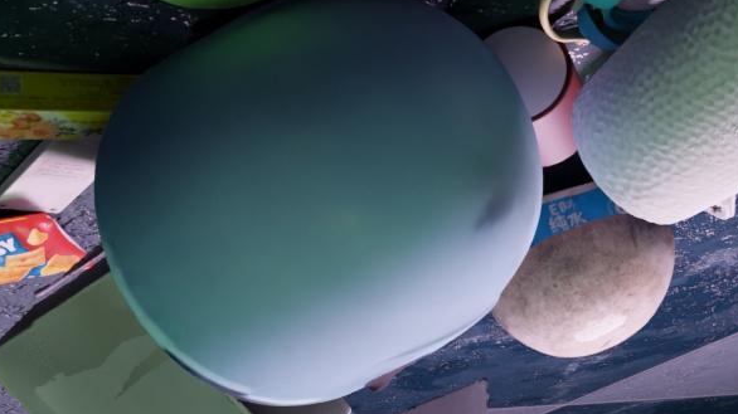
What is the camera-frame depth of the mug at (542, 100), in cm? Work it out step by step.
Edge pixels: (513, 26), (573, 155)
Real size across the view ≈ 9.6 cm
Apparent size = √((573 - 513)² + (155 - 26)²) = 142 px
Focal length ≈ 1160 px
Distance from the camera = focal length × real size / apparent size = 1160 × 9.6 / 142 = 78.4 cm
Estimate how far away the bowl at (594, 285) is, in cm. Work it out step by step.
Edge pixels: (501, 293), (666, 293)
Real size across the view ≈ 14.7 cm
Apparent size = 666 - 501 = 165 px
Distance from the camera = focal length × real size / apparent size = 1160 × 14.7 / 165 = 103.3 cm
